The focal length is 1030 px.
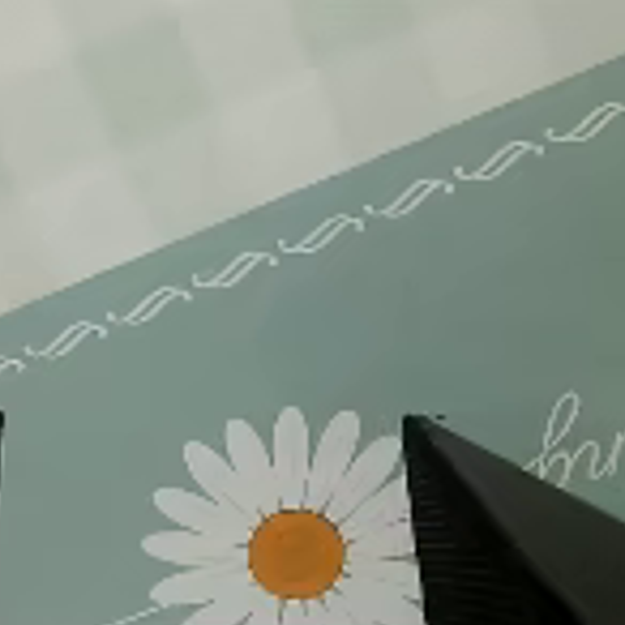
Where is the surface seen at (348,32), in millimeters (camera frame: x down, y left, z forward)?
(-99, -13, 363)

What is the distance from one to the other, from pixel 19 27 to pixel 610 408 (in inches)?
10.07

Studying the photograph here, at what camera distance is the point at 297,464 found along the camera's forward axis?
391 mm

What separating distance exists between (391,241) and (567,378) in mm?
83

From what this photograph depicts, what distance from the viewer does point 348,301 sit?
1.249 feet

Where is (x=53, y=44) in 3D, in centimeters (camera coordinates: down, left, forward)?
(-9.5, 9.2, 35.7)

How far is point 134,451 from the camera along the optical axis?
1.268 ft

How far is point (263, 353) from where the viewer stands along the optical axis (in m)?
0.38

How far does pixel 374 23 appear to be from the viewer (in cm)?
36.3

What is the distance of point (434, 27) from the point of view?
1.196ft

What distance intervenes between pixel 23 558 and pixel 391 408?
0.15 meters

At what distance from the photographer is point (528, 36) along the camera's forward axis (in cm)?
36.7

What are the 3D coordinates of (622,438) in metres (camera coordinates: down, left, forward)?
(0.047, -0.114, 0.394)

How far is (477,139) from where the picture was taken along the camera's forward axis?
37.2 centimetres

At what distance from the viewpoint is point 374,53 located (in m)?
0.36

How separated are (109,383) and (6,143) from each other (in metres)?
0.10

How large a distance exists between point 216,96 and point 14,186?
8.0 cm

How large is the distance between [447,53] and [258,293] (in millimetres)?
108
